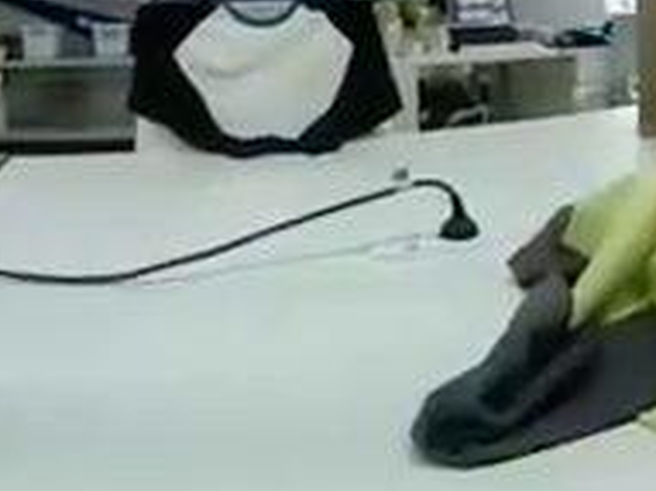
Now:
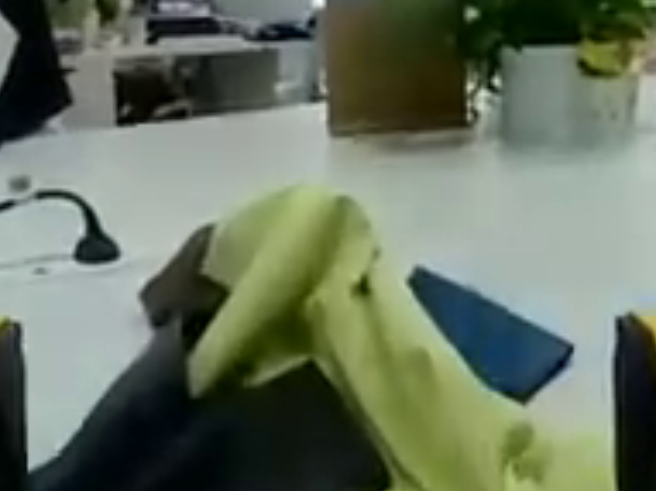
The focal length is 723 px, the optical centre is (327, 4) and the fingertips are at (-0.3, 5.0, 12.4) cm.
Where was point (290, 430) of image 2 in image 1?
[638, 353]
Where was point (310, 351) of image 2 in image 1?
[652, 297]
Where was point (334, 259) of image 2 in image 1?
out of view
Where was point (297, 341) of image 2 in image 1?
[641, 290]
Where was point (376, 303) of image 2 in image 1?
out of view
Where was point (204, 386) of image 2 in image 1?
[578, 321]
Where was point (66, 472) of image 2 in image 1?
[490, 375]
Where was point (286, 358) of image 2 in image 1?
[633, 302]
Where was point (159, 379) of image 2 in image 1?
[546, 315]
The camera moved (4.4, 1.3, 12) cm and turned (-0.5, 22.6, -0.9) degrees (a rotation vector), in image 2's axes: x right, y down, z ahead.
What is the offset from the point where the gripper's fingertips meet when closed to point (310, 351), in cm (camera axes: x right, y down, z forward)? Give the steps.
Match in image 1: (652, 297)
Lens distortion: too large to triangulate
Depth by eye: about 33.1 cm
Right of the camera: about -0.8 cm
Down from the camera: about 17.3 cm
From the fingertips = (right, down, depth) - fingertips = (-0.8, 17.3, 33.1) - (-0.3, 5.0, 12.4) = (-0.5, 12.3, 20.7) cm
Between the fingers? no
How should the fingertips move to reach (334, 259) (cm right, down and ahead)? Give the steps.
Match in image 1: out of view, so can't triangulate
Depth by eye: about 36.6 cm
Right of the camera: about 0.4 cm
Down from the camera: about 13.5 cm
From the fingertips = (right, down, depth) - fingertips = (0.4, 13.5, 36.6) - (-0.3, 5.0, 12.4) = (0.7, 8.5, 24.2) cm
Between the fingers? no
